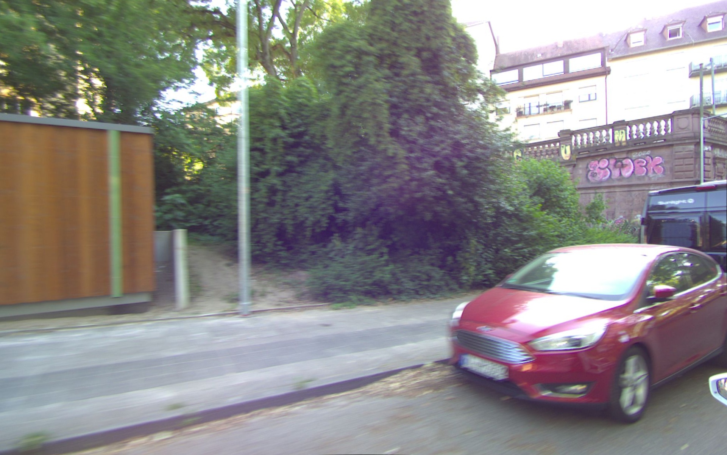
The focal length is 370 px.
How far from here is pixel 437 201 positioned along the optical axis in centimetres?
850

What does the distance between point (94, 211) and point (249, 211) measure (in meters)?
3.48

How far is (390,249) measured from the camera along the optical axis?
10.1 m

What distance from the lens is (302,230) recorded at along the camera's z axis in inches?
379

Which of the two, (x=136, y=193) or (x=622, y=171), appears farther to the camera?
(x=622, y=171)

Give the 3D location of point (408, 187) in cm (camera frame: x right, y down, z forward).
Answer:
(89, -87, 785)

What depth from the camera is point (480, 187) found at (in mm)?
8626

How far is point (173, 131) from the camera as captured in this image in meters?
11.6

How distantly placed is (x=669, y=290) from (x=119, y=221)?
7662mm

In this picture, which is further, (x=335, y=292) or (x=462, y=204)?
(x=462, y=204)

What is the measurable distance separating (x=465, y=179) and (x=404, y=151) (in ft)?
6.61

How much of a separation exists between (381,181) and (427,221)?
161 inches

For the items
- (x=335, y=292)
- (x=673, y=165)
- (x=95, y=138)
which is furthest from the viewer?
(x=673, y=165)

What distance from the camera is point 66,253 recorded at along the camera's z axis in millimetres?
5892

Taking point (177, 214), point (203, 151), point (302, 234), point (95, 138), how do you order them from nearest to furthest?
point (95, 138) < point (302, 234) < point (177, 214) < point (203, 151)

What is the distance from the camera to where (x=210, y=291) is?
730 centimetres

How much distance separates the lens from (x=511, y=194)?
11.3 m

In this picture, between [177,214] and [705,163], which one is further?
[705,163]

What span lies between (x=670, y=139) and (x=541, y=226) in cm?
1412

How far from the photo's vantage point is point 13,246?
5589 mm

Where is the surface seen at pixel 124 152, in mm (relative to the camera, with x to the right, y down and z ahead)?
(-4073, -1262, 6272)

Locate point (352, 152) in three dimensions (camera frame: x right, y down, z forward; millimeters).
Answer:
(-377, -2047, 10202)

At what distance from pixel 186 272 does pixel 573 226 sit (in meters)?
12.5
